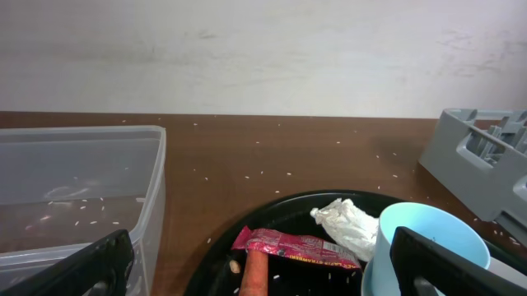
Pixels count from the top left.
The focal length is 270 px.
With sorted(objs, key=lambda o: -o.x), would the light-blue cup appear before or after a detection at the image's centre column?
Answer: Before.
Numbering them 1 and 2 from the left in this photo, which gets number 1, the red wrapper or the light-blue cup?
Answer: The red wrapper.
